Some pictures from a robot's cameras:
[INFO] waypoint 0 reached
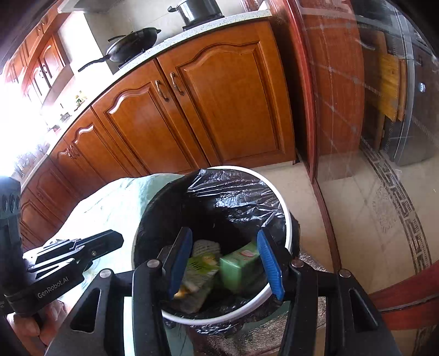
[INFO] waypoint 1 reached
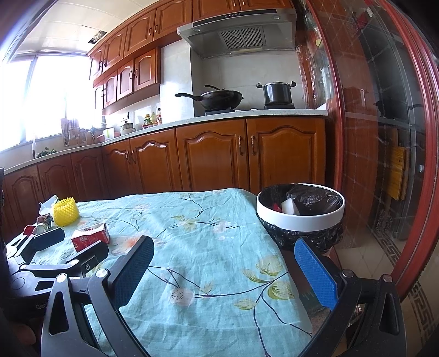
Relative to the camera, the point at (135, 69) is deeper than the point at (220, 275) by 102.5 centimetres.
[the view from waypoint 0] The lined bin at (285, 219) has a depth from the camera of 15.6 centimetres.
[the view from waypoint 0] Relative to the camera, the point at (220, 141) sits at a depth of 78.5 centimetres.
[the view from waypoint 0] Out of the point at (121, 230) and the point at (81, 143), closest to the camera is the point at (121, 230).
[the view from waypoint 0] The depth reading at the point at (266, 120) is 67.9 centimetres.
